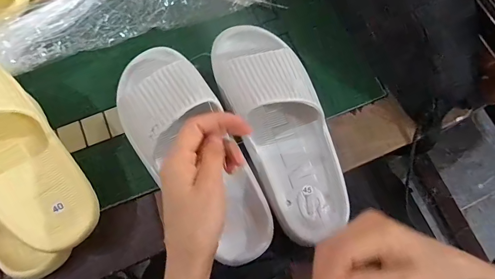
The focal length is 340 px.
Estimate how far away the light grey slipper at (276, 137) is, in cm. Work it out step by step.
Opposite edges: (236, 26), (330, 235)
Physical size across the line of sight ≈ 27.5 cm
Apparent size = √((330 − 236)² + (235 − 26)²) = 229 px
Distance from the camera = focal length × physical size ÷ apparent size = 340 × 27.5 ÷ 229 = 40.8 cm
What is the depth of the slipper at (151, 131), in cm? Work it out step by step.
Opposite edges: (131, 60), (259, 257)
Physical size across the line of sight ≈ 27.2 cm
Apparent size = √((259 − 131)² + (257 − 60)²) = 235 px
Distance from the camera = focal length × physical size ÷ apparent size = 340 × 27.2 ÷ 235 = 39.4 cm
